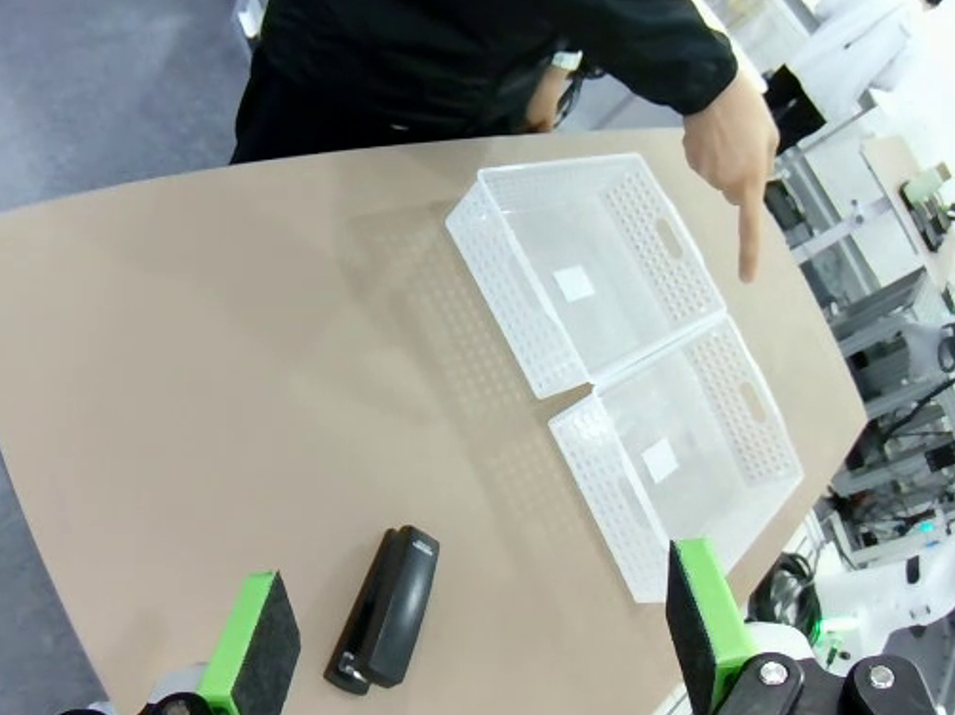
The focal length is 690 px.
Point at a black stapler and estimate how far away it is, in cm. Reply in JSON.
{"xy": [377, 641], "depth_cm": 40.7}
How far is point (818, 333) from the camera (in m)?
1.031
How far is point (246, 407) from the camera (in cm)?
47.8
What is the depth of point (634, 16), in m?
0.459
